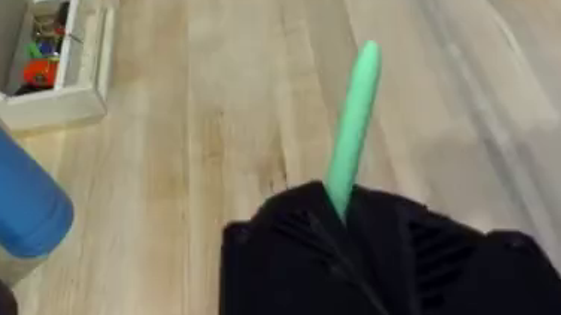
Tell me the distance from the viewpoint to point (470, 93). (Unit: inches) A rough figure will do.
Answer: 21 inches.
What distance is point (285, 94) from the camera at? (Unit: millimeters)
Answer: 555 millimeters.
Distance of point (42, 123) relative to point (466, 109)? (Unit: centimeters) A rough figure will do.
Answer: 43 centimeters.
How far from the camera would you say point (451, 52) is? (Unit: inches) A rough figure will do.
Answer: 22 inches.
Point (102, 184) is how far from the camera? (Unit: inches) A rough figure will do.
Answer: 20 inches.
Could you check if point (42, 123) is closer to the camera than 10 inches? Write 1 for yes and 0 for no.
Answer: 0
